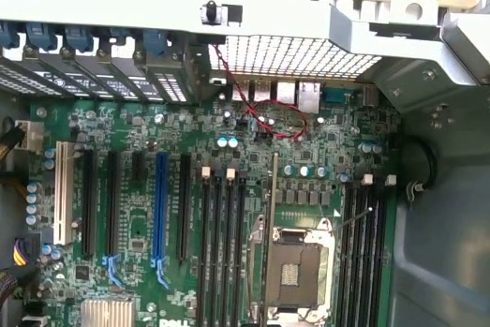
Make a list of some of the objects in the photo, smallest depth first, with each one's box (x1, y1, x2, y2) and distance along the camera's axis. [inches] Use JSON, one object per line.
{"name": "black cable bundle", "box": [401, 135, 438, 204], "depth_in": 12.0}
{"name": "red wire", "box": [214, 45, 307, 140], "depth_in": 12.5}
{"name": "metal CPU socket", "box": [266, 243, 322, 308], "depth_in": 13.0}

